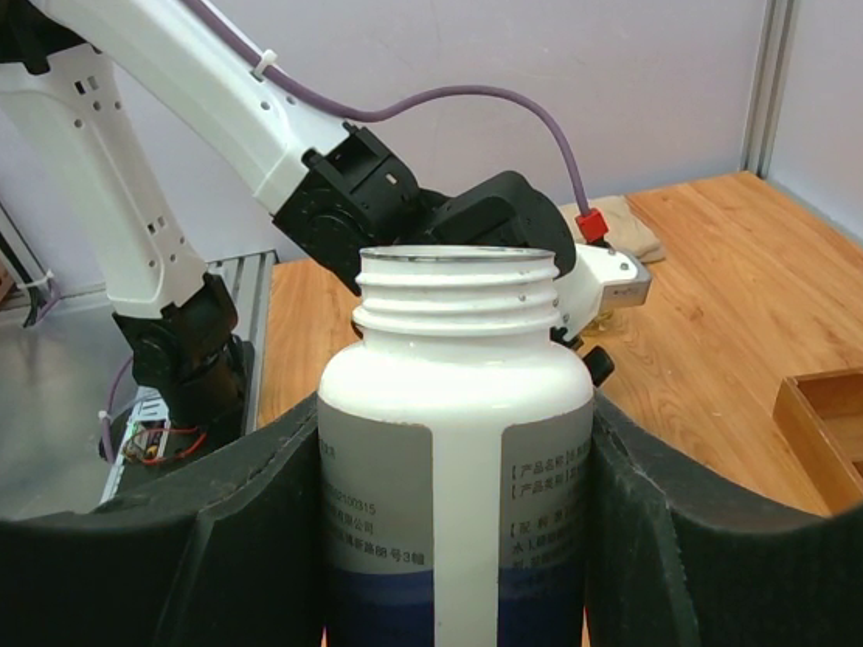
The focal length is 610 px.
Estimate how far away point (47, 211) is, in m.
0.731
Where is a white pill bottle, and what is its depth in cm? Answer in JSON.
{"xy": [455, 413], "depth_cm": 8.8}
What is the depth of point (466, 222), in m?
0.347
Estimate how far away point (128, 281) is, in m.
0.462
